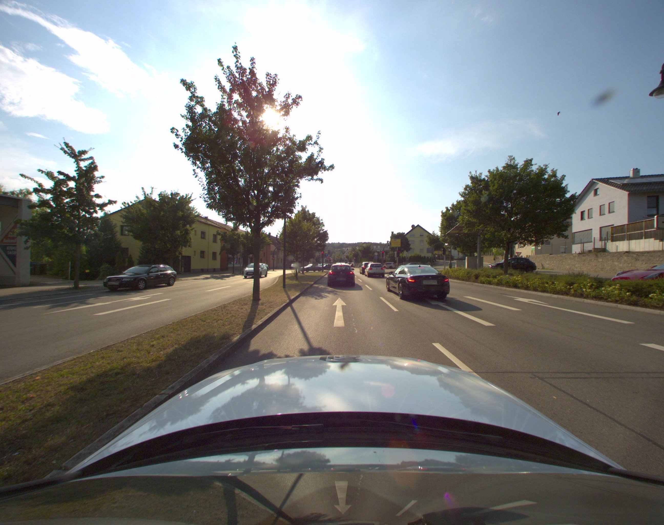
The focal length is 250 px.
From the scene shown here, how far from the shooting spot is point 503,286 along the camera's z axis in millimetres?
13456

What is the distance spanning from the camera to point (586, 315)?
22.0ft

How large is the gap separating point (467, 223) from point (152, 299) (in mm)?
19679

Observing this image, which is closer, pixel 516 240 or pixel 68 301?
pixel 68 301

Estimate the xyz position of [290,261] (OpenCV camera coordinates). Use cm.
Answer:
(-1414, 10, 7662)

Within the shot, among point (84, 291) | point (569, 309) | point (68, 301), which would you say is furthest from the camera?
point (84, 291)

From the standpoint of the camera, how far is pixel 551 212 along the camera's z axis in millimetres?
14305

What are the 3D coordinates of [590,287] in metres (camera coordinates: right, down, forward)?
(9.57, 0.98, 9.38)

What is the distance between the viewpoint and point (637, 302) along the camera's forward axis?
763 cm

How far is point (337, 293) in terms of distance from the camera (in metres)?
12.2

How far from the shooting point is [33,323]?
6493 millimetres

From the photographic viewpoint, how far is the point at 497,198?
47.3 ft

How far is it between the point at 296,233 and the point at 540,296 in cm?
1486

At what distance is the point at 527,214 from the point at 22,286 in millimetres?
29454

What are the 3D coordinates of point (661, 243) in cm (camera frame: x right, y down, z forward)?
(2936, -156, 2243)

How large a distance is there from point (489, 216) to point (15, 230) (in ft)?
96.6

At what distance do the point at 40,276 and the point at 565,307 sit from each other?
32.8 metres

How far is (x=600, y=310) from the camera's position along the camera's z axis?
7403 mm

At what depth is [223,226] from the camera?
48606 mm

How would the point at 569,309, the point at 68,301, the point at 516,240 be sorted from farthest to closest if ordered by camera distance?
the point at 516,240 → the point at 68,301 → the point at 569,309

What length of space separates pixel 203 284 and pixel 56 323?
1166cm

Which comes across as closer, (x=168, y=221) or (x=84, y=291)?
(x=84, y=291)

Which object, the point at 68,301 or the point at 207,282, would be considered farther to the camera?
the point at 207,282
